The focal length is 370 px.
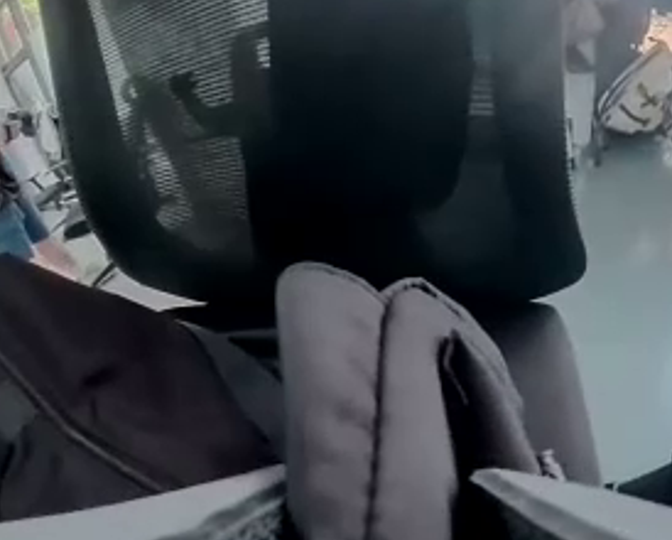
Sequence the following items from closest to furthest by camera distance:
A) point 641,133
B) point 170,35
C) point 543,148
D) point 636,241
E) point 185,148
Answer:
point 543,148 < point 170,35 < point 185,148 < point 636,241 < point 641,133

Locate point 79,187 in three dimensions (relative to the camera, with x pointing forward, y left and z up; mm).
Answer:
(357, 269, 86)

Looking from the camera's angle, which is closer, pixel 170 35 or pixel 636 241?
pixel 170 35

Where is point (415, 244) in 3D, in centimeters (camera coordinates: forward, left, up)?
(28.5, -6.2, 2.1)

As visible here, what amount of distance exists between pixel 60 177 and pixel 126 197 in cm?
400.4

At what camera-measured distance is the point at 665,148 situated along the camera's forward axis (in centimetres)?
139.0

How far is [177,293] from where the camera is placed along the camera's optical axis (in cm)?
43.5

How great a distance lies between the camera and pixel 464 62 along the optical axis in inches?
7.97

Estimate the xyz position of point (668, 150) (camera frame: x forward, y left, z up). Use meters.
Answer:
(1.391, -1.637, 0.626)

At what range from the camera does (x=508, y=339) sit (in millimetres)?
278

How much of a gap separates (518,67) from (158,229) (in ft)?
1.19

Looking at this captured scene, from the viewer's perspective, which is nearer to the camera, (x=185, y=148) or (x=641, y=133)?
(x=185, y=148)

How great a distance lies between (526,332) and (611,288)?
94.9 cm

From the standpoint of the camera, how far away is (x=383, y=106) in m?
0.24

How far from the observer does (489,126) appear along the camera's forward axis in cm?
21.4

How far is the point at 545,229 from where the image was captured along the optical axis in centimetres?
23.8

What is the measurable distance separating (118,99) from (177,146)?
0.08m

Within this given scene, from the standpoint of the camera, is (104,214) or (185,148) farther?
(104,214)

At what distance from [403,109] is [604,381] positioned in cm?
89.4

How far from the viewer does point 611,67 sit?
1257 millimetres

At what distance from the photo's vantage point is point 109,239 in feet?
1.28

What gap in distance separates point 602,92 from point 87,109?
187.6 centimetres

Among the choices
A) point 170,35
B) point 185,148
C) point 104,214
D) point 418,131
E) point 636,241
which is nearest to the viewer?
point 418,131
